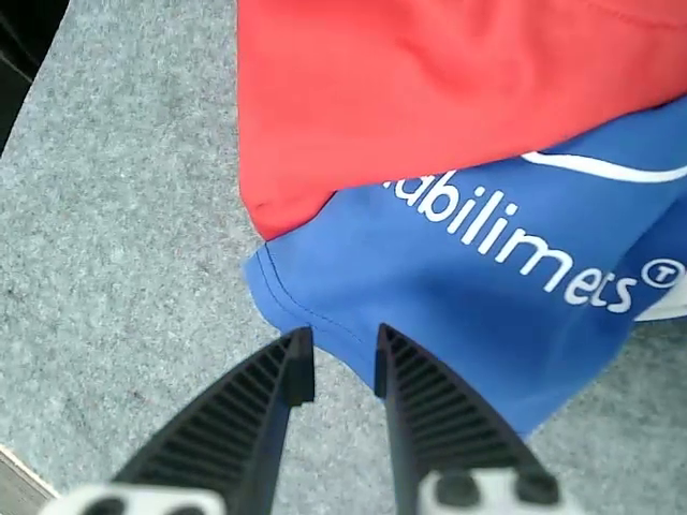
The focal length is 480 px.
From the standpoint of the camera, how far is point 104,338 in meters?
0.282

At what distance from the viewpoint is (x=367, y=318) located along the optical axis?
183mm

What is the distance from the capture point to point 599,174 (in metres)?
0.145

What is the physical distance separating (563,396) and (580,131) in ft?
0.293

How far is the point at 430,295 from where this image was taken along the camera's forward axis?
0.166 meters

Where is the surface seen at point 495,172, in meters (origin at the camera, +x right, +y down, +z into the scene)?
(0.050, -0.028, 0.159)

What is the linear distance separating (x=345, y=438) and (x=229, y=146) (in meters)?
0.166

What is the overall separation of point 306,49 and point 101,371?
0.695 feet

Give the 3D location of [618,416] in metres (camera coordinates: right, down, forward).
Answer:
(0.118, 0.068, 0.208)

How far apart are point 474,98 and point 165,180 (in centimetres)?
18.7

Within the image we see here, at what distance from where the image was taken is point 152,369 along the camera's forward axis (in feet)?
0.896

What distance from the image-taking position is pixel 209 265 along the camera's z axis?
26.8 centimetres

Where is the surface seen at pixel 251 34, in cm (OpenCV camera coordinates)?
(-4.2, -10.3, 22.5)

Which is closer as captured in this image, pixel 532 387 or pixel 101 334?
pixel 532 387

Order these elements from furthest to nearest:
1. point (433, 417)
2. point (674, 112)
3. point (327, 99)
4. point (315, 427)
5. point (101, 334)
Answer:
point (101, 334), point (315, 427), point (327, 99), point (674, 112), point (433, 417)

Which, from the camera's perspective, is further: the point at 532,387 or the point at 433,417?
the point at 532,387

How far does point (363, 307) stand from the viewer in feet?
0.597

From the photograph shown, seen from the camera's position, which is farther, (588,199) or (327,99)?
(327,99)

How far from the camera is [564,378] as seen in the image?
0.543 ft

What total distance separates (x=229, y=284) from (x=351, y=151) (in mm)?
113

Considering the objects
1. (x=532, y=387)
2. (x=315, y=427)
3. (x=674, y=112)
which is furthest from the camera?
(x=315, y=427)

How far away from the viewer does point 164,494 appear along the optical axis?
7.3 cm

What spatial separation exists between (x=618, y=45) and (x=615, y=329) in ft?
0.316
